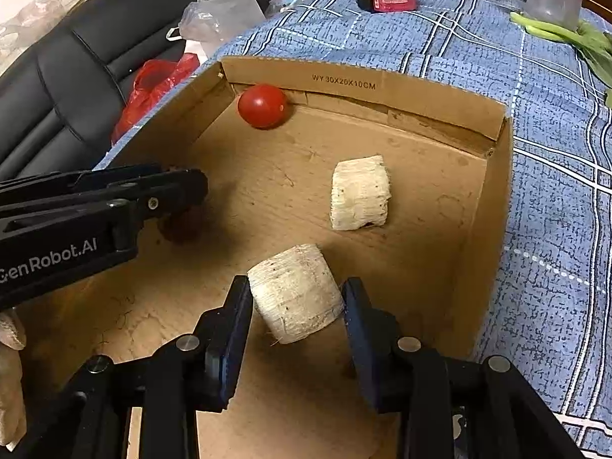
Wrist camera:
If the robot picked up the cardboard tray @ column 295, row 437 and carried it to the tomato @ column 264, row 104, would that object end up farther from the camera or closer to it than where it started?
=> Farther.
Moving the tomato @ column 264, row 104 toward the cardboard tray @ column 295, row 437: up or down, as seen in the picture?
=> Down.
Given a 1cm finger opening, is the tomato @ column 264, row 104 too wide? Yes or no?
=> Yes.
